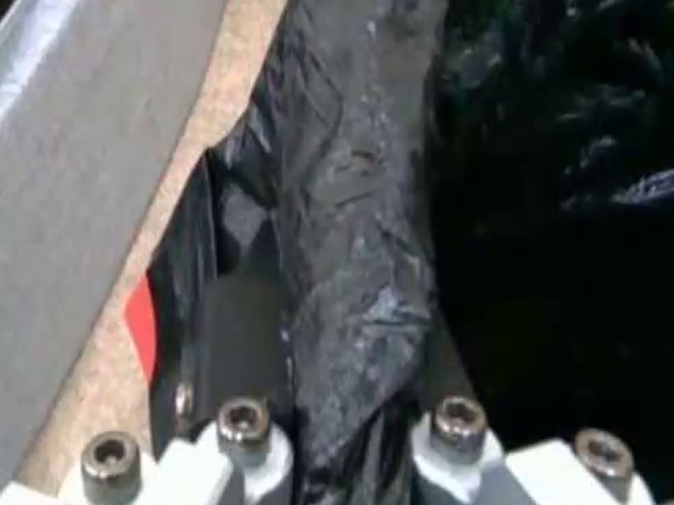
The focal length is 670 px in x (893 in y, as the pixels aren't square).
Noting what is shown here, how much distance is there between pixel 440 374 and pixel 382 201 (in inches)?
0.88

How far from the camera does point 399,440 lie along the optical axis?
95mm

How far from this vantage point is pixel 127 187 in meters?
0.54

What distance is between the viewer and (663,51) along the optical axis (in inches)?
7.22

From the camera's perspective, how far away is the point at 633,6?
0.587 feet

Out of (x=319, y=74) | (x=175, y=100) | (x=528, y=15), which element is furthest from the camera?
(x=175, y=100)

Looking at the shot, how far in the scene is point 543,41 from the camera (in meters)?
0.18

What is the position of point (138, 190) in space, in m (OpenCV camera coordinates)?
(-0.172, -0.040, 0.558)

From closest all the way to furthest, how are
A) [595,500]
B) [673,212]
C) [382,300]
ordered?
[595,500], [382,300], [673,212]

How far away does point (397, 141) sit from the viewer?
11.4 centimetres

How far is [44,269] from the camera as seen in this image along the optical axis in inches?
18.02

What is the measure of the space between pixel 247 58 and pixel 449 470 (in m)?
0.61

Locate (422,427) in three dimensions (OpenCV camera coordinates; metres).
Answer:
(0.012, 0.019, 0.097)

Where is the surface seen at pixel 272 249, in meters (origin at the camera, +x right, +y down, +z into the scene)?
(-0.012, 0.000, 0.121)

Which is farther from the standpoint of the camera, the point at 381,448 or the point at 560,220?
the point at 560,220

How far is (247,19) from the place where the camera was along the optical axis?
2.272ft

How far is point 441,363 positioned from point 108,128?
1.501 ft

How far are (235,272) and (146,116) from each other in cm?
46.8

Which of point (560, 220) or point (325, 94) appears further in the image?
point (560, 220)

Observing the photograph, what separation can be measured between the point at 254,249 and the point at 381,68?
1.33 inches

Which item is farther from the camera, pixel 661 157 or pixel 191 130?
pixel 191 130

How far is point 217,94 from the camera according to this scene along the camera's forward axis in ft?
2.11

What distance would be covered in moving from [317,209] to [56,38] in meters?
0.40
